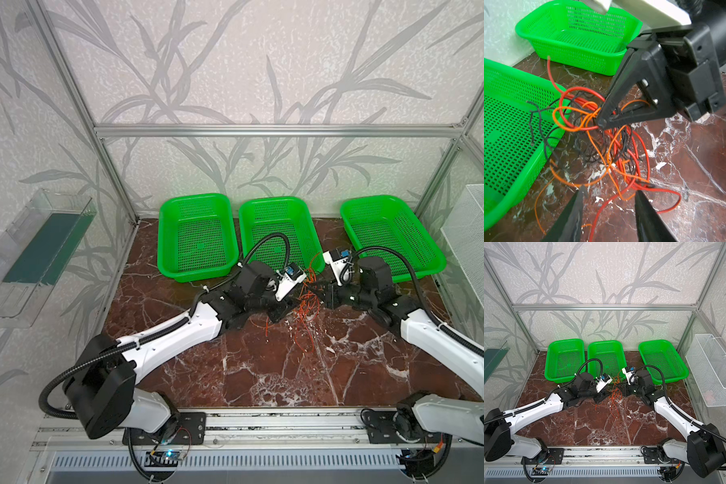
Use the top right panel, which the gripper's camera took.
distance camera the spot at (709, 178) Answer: 28.8cm
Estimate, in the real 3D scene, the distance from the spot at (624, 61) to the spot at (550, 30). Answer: 53.8cm
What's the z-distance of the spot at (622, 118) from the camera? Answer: 14.3cm
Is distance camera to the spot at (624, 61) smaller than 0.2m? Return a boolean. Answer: True
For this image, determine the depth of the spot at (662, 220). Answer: 25.2cm
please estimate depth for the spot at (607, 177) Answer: 29.3cm
